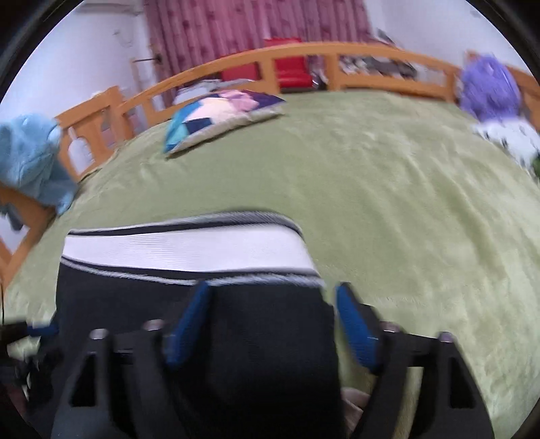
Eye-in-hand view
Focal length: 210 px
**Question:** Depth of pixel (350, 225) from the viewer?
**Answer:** That's 20.4 cm.

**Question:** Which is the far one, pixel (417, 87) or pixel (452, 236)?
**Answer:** My answer is pixel (417, 87).

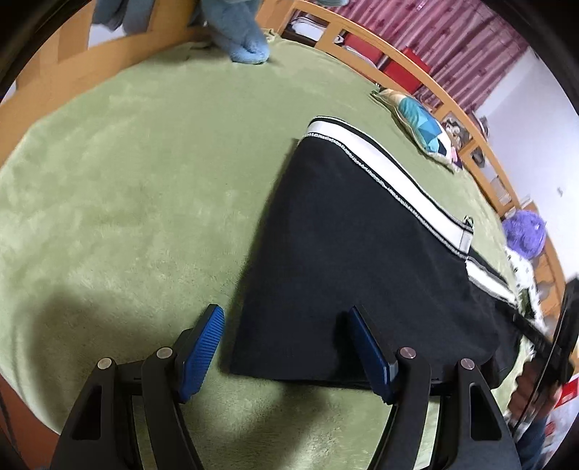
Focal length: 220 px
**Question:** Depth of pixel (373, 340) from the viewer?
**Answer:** That's 8.5 cm.

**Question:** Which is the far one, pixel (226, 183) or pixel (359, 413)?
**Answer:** My answer is pixel (226, 183).

